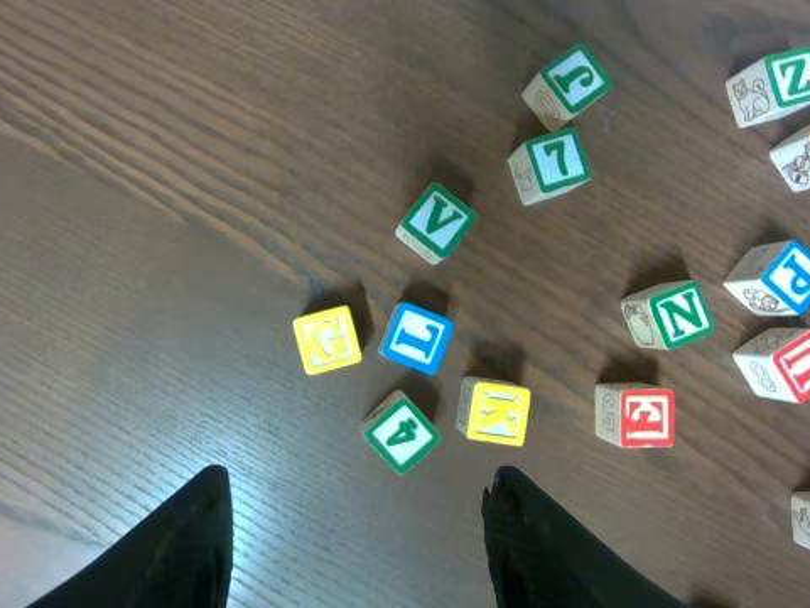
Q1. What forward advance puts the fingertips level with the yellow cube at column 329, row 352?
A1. approximately 17.3 cm

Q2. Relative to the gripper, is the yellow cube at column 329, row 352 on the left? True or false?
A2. true

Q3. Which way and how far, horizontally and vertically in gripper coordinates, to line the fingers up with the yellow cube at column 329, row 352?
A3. left by 1.3 cm, then down by 7.4 cm

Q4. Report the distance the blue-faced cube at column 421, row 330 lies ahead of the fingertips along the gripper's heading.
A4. approximately 17.9 cm

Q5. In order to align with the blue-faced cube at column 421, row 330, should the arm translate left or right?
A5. right

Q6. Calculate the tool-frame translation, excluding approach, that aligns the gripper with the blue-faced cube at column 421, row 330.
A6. right by 3.4 cm, then down by 6.5 cm

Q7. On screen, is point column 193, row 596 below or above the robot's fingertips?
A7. below

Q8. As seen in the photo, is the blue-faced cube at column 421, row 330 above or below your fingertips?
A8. above

